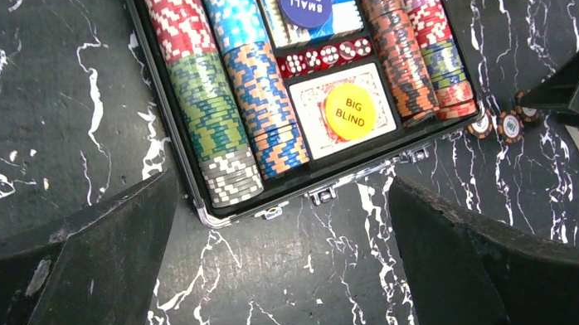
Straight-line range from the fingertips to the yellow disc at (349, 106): 0.172 m.
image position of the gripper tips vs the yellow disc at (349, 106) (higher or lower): Lower.
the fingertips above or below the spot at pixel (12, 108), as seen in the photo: Below.
